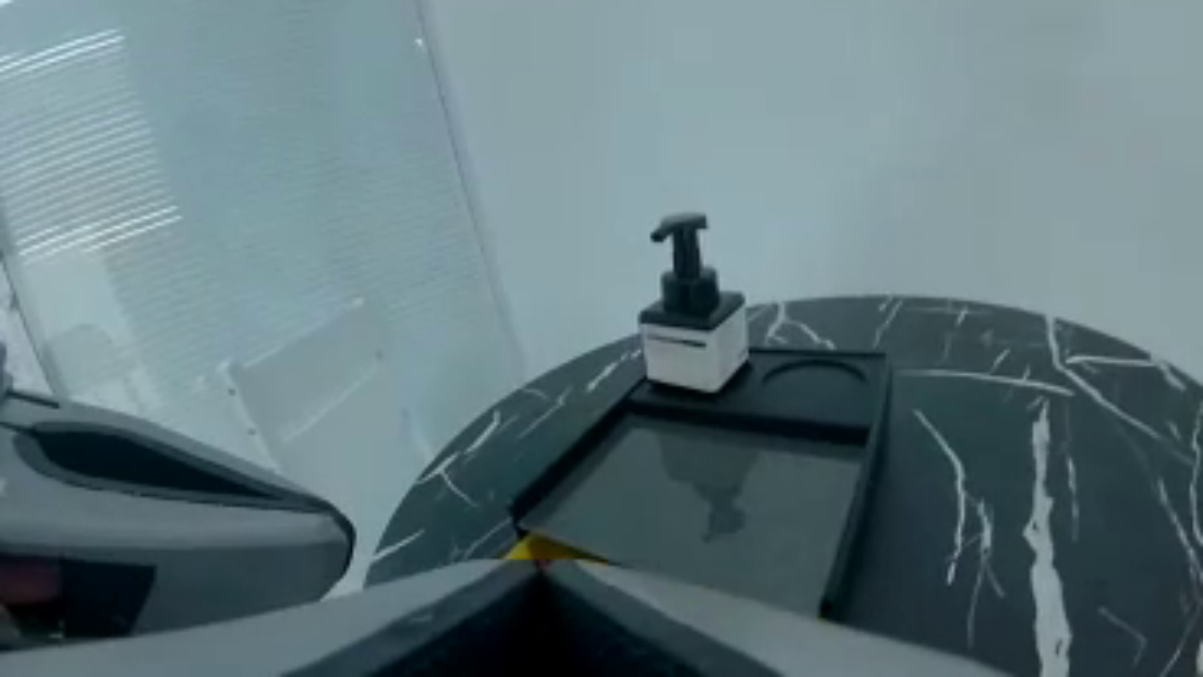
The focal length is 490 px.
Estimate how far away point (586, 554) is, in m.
0.28
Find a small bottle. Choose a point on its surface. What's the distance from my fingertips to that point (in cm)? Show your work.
Where the fingertips would meet: pixel (524, 549), depth: about 10.7 cm
Small bottle: pixel (697, 345), depth: about 37.2 cm
Ahead = object depth - fingertip depth = 37.2 - 10.7 = 26.5 cm
Right of the fingertips: about 11.7 cm
Down from the fingertips: about -3.2 cm
Distance = sqrt(ahead^2 + right^2 + down^2) = sqrt(26.5^2 + 11.7^2 + (-3.2)^2) = 29.1 cm
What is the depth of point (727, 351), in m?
0.38
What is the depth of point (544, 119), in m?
1.10
